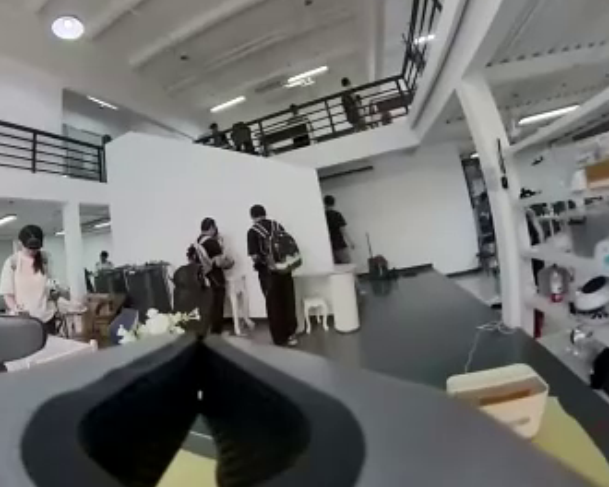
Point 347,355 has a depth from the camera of 279 centimetres.
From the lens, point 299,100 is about 780 centimetres away.
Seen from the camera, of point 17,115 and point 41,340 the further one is point 17,115.
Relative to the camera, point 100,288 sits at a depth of 368 centimetres.
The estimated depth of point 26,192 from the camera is 276 centimetres.
